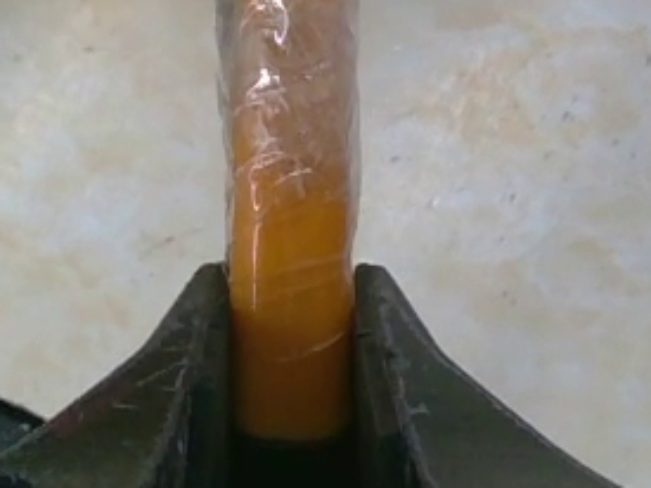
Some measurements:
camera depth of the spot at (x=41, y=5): 40 cm
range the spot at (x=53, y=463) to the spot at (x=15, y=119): 35 cm
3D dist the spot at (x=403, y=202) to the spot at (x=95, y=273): 13 cm
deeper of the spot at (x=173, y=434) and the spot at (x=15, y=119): the spot at (x=15, y=119)
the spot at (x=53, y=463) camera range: 8 cm
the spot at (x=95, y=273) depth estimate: 43 cm
